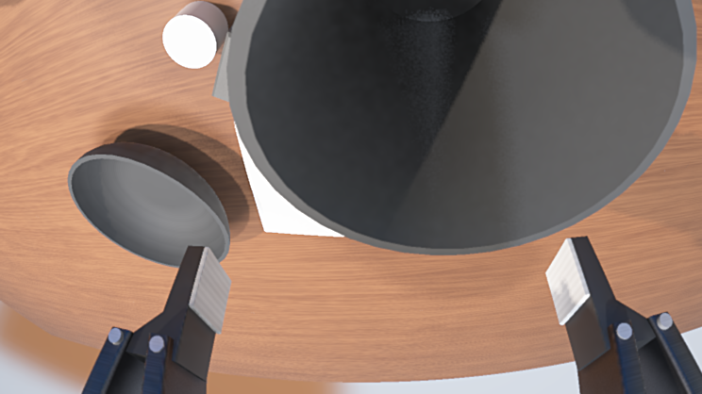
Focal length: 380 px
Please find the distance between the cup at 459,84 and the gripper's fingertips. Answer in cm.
6.2

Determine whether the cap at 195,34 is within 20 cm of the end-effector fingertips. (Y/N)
Y

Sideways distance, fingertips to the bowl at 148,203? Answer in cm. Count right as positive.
-17.0

